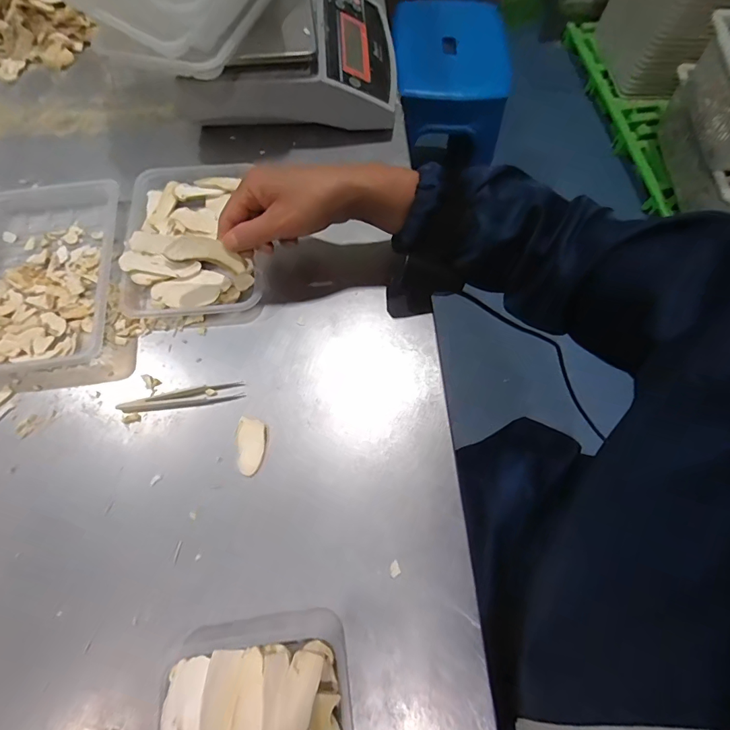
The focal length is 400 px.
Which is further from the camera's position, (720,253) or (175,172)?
(175,172)

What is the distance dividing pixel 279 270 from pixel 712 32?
1.686 metres

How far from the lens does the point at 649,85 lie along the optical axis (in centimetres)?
150.8

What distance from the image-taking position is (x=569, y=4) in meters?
1.801

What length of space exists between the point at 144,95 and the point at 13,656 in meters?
0.594

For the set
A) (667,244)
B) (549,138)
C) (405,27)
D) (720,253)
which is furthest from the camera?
(549,138)

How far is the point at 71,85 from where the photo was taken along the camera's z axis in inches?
19.83

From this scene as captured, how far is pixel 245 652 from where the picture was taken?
0.291m

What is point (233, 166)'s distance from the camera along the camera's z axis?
45.3 cm

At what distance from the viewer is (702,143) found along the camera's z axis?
1239 millimetres

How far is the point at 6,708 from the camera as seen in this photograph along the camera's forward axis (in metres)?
0.305

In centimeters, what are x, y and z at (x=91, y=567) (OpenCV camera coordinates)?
(-24.3, 18.0, 36.0)

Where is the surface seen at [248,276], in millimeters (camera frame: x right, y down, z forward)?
(-118, -89, 408)

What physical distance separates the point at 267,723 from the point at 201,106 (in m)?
0.557

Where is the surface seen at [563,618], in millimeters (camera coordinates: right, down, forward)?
(119, 153, 243)

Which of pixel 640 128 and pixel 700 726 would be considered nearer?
pixel 700 726

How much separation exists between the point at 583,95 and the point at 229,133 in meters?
1.403

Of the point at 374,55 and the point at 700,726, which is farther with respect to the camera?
the point at 374,55

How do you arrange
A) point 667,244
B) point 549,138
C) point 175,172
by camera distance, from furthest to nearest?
point 549,138, point 175,172, point 667,244

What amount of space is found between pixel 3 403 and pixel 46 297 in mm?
104

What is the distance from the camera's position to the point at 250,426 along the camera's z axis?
0.363 m

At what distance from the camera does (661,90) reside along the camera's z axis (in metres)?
1.512

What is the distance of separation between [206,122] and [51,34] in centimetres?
25.5
